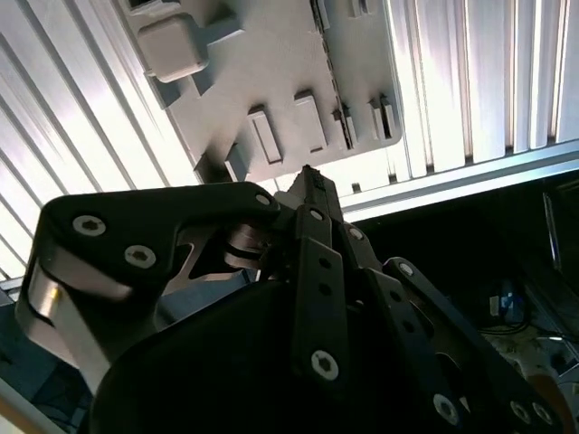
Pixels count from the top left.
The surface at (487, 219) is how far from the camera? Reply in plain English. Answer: Relative to the camera, the surface at (487, 219) sits at a depth of 1.314 m.
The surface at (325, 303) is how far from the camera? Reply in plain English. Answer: Relative to the camera, the surface at (325, 303) sits at a depth of 0.082 m.
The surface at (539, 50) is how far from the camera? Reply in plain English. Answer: Relative to the camera, the surface at (539, 50) sits at a depth of 0.311 m.
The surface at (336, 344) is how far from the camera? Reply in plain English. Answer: Relative to the camera, the surface at (336, 344) sits at a depth of 0.072 m.
